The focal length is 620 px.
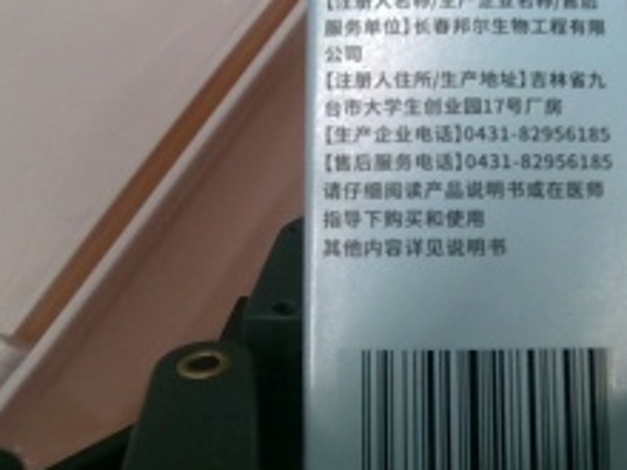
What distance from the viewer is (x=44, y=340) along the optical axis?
0.154 metres

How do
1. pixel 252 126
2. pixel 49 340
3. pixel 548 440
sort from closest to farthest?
pixel 548 440 → pixel 49 340 → pixel 252 126

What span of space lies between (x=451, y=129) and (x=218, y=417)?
0.041 metres

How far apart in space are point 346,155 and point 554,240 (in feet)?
0.084

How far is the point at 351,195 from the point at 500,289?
0.065 feet

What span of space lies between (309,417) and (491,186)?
3.3cm

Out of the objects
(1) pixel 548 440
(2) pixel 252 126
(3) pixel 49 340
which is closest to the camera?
(1) pixel 548 440

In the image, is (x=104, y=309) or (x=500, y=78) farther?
(x=104, y=309)

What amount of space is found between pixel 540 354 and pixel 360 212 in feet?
0.084

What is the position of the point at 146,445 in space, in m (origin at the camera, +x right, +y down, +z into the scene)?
(-0.016, 0.021, 0.062)

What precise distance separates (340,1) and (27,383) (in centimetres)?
12.2

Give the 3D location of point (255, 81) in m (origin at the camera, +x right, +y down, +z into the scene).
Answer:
(-0.015, -0.041, 0.165)

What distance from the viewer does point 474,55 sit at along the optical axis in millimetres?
71

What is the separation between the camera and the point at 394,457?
6.6 centimetres

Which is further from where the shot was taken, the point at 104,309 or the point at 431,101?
the point at 104,309

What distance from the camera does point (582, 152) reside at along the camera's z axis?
0.069 metres

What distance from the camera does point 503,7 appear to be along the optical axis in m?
0.072

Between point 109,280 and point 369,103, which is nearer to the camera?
point 369,103

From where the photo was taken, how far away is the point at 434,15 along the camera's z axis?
0.072m

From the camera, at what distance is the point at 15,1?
227 mm

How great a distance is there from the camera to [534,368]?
0.066 meters

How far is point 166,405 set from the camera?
0.068m

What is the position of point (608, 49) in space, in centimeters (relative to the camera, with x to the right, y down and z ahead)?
(3.5, -2.2, 7.0)
